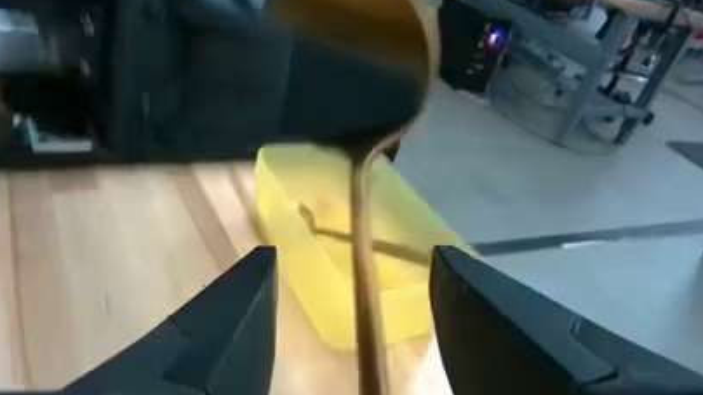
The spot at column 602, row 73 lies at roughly 309cm from the camera.
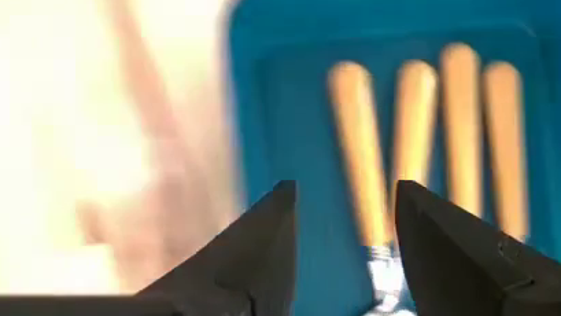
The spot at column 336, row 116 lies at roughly 24cm from the camera.
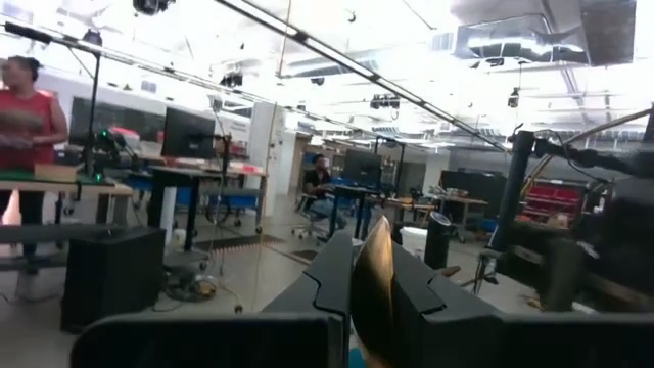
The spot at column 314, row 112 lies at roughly 585cm from the camera.
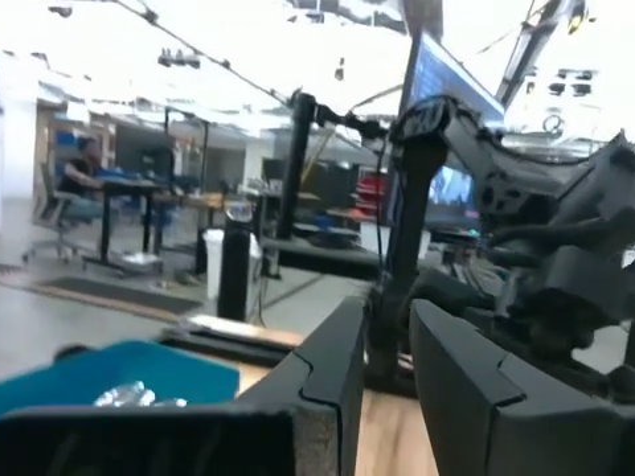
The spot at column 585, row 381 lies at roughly 26cm from the camera.
